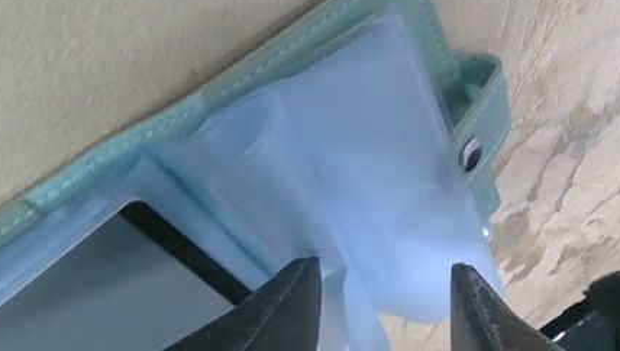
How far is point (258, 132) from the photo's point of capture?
155mm

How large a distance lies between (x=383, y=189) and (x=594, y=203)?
0.132m

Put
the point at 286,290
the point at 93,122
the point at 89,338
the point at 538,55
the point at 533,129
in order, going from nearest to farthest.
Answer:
the point at 286,290 → the point at 93,122 → the point at 89,338 → the point at 538,55 → the point at 533,129

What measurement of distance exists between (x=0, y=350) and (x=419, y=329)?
5.82 inches

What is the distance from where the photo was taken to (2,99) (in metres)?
0.131

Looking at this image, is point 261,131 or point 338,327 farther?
point 338,327

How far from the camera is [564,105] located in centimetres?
20.8

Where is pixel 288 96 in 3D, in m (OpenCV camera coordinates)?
(-0.004, -0.019, 0.155)

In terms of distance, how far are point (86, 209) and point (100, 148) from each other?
0.014m

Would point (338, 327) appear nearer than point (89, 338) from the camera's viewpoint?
No

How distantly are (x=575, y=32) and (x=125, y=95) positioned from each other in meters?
0.136

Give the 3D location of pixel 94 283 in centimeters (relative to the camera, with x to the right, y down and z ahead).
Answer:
(-5.0, 2.6, 15.8)

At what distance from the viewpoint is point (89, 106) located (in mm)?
139

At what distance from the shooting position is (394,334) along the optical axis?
24.2 cm

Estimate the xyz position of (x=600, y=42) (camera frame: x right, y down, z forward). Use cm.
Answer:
(9.8, -4.5, 19.8)

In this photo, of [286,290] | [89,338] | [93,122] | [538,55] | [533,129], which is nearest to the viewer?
[286,290]

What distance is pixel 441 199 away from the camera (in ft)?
0.585

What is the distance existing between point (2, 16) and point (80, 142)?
0.030 m

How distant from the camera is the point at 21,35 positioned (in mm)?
126

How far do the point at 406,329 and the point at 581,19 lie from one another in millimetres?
134

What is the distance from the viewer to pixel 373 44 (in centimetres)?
15.4

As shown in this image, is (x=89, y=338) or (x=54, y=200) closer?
(x=54, y=200)

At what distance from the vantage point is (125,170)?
0.147 meters
